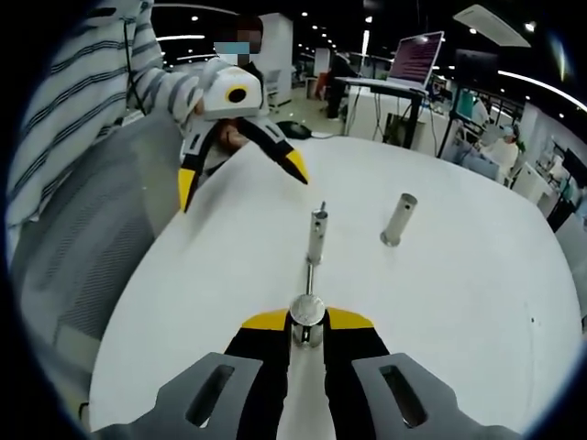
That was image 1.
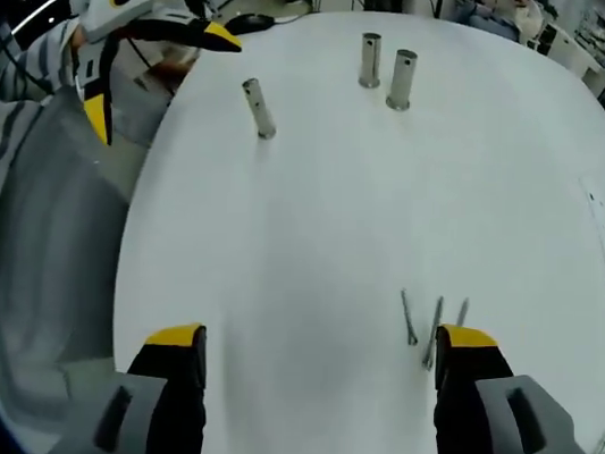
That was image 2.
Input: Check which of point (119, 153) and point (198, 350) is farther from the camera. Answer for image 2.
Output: Of the two, point (119, 153) and point (198, 350), the farther is point (119, 153).
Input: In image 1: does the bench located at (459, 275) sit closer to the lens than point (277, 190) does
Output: Yes.
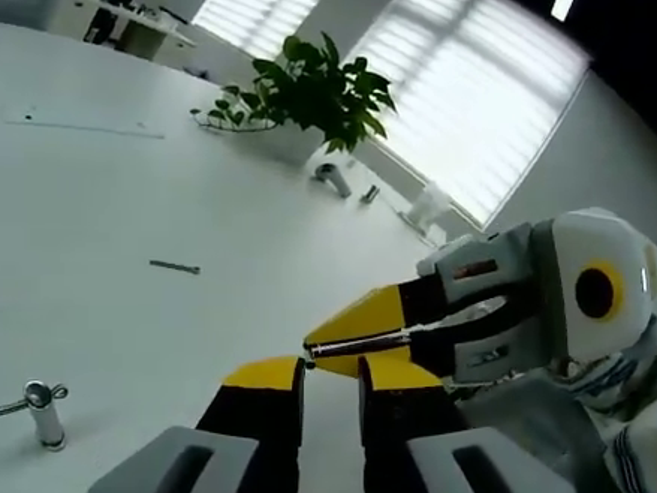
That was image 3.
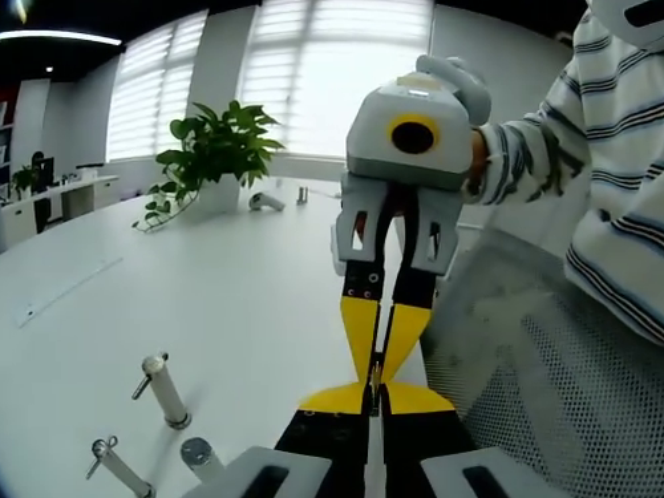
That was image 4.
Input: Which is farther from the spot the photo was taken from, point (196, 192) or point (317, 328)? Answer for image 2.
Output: Looking at point (196, 192) and point (317, 328), the one further back is point (196, 192).
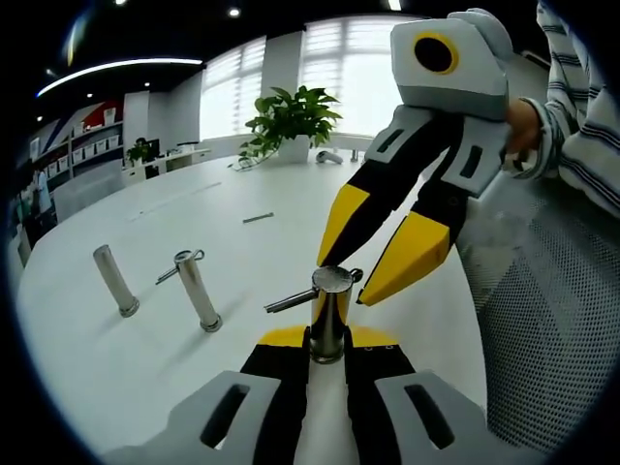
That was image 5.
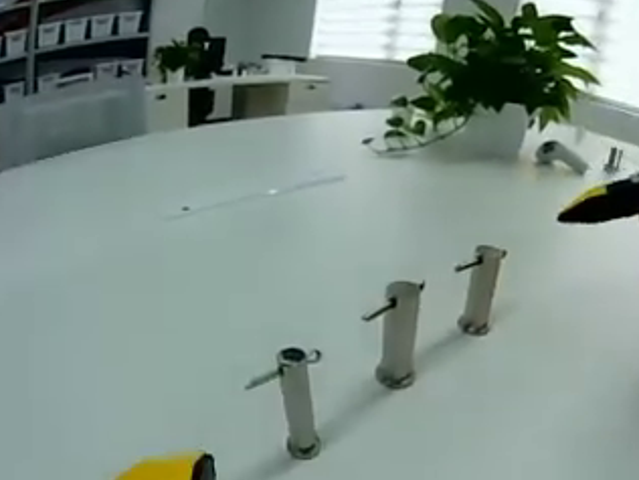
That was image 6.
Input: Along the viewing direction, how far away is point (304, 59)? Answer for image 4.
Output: Measured from the camera, point (304, 59) is 2156 millimetres away.
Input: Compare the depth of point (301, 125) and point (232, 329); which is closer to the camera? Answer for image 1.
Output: The nearer to the camera, of point (301, 125) and point (232, 329), is point (232, 329).
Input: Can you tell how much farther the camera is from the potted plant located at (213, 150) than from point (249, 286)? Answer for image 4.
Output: Along the optical axis, the potted plant located at (213, 150) is offset behind point (249, 286) by 323 millimetres.
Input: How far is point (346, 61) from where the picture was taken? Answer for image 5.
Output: Point (346, 61) appears at a camera distance of 1837 millimetres.
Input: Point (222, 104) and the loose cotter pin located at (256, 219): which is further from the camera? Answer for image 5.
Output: Comparing how far point (222, 104) and the loose cotter pin located at (256, 219) are from the camera, the farther is point (222, 104).
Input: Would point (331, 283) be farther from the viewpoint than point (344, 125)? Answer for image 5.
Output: No.
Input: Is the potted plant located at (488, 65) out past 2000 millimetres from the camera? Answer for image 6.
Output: No.
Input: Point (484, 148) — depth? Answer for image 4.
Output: Measured from the camera, point (484, 148) is 241 millimetres away.
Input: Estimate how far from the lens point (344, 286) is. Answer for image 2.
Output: The z-distance from the camera to point (344, 286) is 160 millimetres.
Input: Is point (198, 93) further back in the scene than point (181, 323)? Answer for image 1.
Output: Yes.
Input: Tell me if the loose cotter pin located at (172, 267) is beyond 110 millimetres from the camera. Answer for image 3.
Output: Yes.
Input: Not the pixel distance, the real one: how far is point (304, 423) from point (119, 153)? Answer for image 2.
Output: Taking depth into account, point (304, 423) and point (119, 153) are 338 millimetres apart.
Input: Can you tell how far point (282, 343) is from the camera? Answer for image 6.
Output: Point (282, 343) lies at roughly 295 millimetres from the camera.
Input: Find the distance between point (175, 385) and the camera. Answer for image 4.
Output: Relative to the camera, point (175, 385) sits at a depth of 218 millimetres.
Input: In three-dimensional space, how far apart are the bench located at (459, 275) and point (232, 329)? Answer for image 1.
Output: Going straight from the bench located at (459, 275) to point (232, 329) covers 264 millimetres.
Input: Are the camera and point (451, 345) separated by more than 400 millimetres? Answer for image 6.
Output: No.
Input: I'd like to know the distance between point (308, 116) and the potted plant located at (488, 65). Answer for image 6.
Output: The distance from point (308, 116) to the potted plant located at (488, 65) is 596 millimetres.
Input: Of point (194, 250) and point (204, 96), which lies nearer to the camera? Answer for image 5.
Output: Of point (204, 96) and point (194, 250), the one nearer the lens is point (194, 250).
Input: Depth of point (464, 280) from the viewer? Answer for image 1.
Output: The camera sees point (464, 280) at a depth of 177 millimetres.
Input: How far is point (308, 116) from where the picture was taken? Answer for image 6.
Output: Relative to the camera, point (308, 116) sits at a depth of 1253 millimetres.
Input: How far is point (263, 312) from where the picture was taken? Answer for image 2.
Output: Seen from the camera, point (263, 312) lies at a depth of 161 millimetres.
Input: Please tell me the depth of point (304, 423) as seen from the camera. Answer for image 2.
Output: From the lens, point (304, 423) is about 125 millimetres away.
